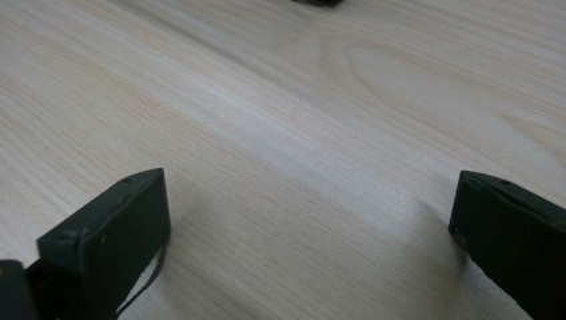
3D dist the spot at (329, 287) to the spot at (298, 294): 0.01 m
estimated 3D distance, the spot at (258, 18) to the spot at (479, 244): 0.13 m
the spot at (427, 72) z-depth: 0.13 m
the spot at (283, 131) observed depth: 0.12 m
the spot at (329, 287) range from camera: 0.09 m
